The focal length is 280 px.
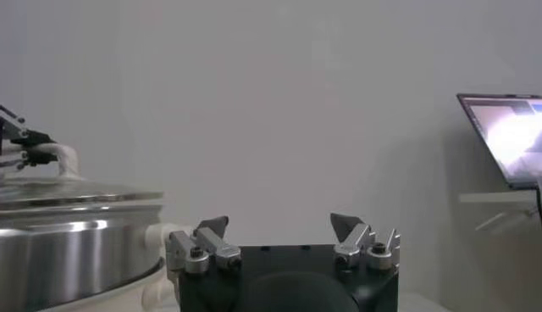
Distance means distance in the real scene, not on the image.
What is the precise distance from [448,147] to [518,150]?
0.417 feet

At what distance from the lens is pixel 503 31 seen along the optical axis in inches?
26.87

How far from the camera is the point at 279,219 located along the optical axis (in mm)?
619

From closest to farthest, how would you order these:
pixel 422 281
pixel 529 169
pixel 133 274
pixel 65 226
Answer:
pixel 65 226 < pixel 133 274 < pixel 529 169 < pixel 422 281

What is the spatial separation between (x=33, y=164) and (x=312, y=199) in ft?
1.581

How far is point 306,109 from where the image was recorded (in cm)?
64.0

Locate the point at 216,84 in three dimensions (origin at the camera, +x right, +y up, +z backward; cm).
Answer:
(-13.0, 17.6, -64.1)

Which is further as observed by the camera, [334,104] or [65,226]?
[334,104]

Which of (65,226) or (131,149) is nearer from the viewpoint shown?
(65,226)

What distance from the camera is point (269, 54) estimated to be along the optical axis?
2.126 feet

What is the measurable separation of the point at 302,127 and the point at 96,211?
18.49 inches

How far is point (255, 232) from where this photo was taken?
24.02 inches

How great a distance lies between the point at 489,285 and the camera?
1.976 feet

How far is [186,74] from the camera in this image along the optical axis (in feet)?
2.104

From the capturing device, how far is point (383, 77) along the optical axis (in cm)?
65.3

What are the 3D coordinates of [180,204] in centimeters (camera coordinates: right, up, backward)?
(-20.5, -9.7, -61.9)

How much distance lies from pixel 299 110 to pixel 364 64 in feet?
0.630
